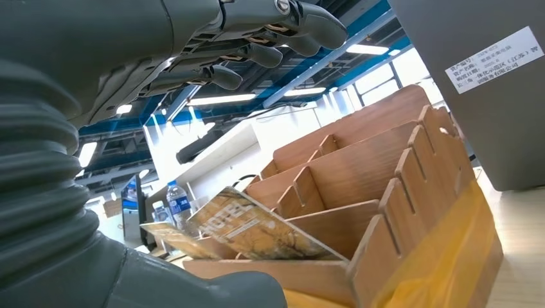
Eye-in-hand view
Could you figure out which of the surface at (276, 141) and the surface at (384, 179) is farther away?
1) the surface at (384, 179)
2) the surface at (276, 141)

2

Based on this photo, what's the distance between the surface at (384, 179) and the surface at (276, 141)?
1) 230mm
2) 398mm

2

